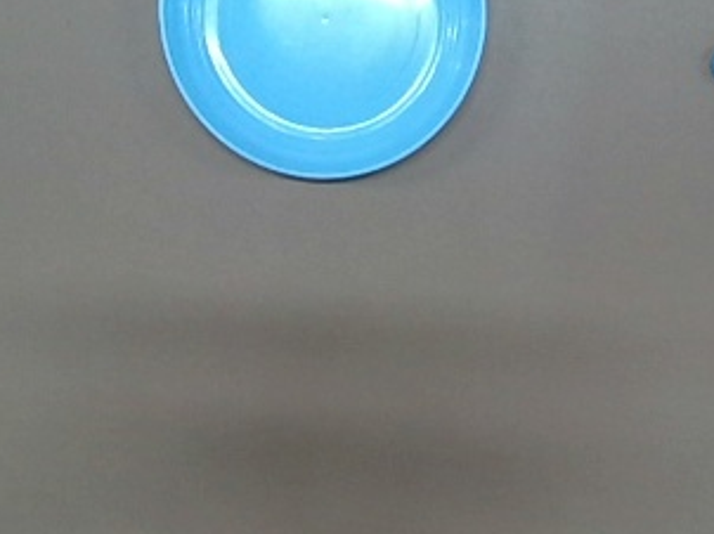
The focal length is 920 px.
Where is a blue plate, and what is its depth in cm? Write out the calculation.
Position in the image: (322, 12)
Edge pixels: (159, 11), (485, 11)
Size in pixels = 485 - 159 = 326 px
Real size: about 19.7 cm
Depth = focal length * real size / size in pixels = 920 * 19.7 / 326 = 55.6 cm
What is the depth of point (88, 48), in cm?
57.8
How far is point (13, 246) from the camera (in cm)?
60.0
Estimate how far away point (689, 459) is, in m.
0.625
